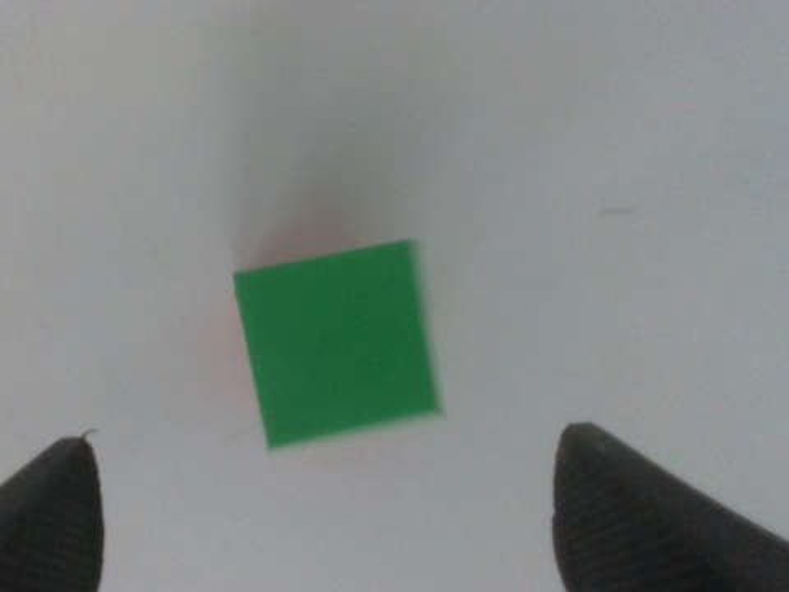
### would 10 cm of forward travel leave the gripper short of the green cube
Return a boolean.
false

